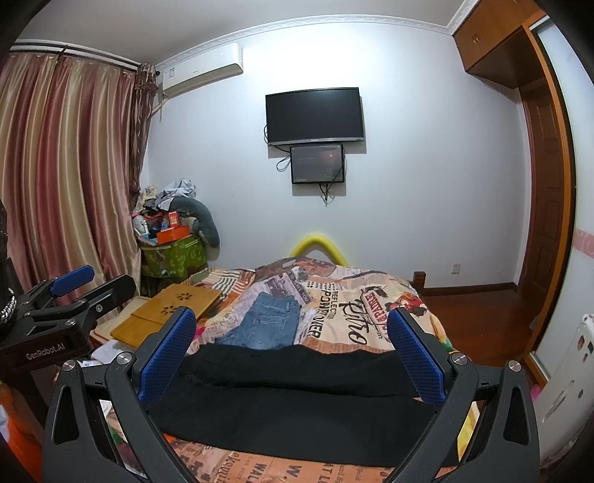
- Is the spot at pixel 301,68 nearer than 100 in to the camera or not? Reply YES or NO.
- YES
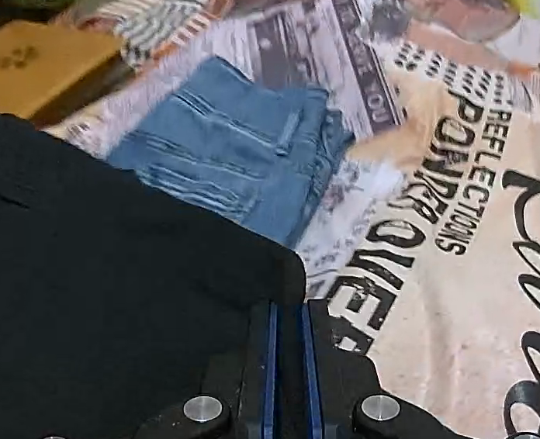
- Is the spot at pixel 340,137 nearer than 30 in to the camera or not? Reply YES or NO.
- YES
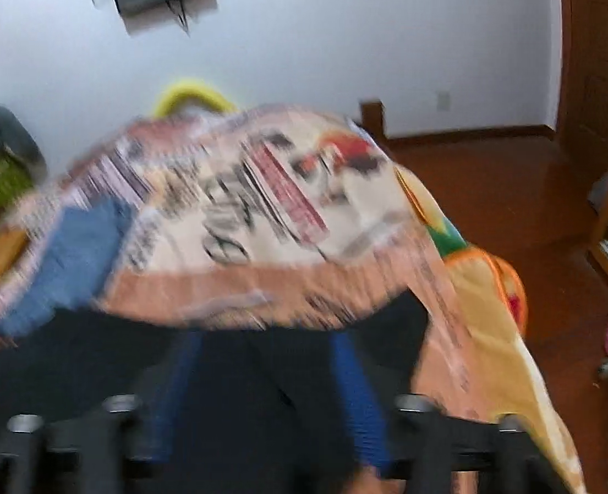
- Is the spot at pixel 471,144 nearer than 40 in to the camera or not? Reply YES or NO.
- NO
